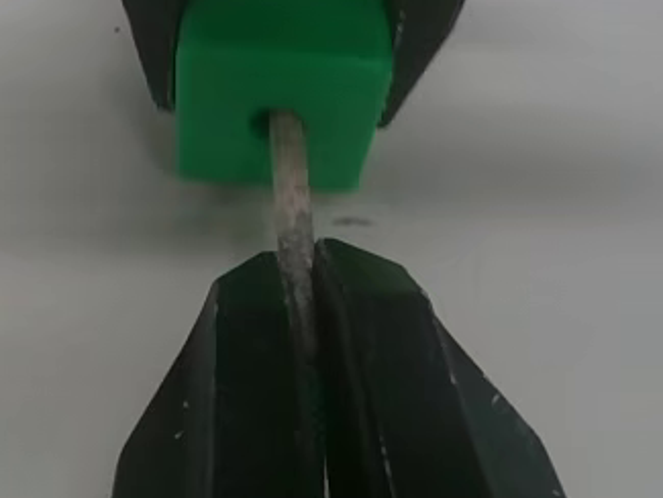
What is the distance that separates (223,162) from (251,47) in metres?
0.022

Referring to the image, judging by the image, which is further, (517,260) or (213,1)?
(517,260)

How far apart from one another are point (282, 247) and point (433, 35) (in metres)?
0.038

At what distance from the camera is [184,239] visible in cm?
12.1

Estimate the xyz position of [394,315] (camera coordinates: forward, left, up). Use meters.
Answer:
(0.077, -0.006, -0.006)

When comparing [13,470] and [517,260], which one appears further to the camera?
[517,260]

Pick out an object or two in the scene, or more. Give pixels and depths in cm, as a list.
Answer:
- dark green block (284, 80): 10.6 cm

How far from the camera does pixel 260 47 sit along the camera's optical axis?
0.337 ft

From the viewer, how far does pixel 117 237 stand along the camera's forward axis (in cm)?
12.0

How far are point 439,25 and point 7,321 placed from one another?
0.240ft

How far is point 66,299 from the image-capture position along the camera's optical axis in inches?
4.50

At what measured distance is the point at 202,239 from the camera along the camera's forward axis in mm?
121

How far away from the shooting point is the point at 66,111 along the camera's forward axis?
0.133 metres

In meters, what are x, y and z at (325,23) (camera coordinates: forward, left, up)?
(0.106, 0.001, 0.030)

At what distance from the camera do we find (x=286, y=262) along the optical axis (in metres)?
0.094

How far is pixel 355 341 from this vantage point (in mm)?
74
